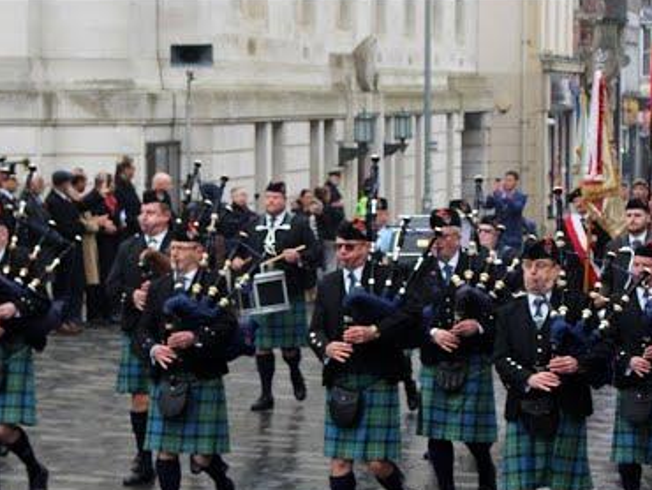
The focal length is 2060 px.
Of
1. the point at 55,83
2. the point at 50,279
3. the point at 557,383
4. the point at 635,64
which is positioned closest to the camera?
the point at 557,383

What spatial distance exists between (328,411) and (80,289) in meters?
10.0

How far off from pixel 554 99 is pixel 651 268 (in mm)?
39082

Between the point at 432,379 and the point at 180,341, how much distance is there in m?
1.92

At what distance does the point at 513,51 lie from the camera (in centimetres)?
4722

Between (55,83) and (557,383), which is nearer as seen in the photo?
(557,383)

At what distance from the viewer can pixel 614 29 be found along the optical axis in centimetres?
4611

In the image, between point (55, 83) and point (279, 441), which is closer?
point (279, 441)

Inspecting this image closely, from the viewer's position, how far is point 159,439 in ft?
33.7

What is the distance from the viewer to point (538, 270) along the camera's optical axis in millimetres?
9737

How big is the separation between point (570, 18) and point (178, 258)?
44516 millimetres

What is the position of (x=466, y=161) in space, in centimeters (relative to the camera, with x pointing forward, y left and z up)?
(4591, -310, 185)

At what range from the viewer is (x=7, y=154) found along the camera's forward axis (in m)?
23.3

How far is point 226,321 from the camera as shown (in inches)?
406

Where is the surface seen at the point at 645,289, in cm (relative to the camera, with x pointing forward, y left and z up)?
(1129, -174, -25)

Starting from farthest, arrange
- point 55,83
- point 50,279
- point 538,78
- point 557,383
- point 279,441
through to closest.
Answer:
point 538,78 → point 55,83 → point 279,441 → point 50,279 → point 557,383

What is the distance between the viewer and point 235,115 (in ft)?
87.1

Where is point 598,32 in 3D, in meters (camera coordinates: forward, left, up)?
(57.88, -7.57, 5.90)

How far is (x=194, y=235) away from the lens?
11836 mm

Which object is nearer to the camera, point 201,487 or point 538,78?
point 201,487

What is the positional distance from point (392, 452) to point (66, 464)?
10.4 feet

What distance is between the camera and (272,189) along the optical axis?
1578 centimetres

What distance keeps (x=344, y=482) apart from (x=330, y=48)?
76.4 feet
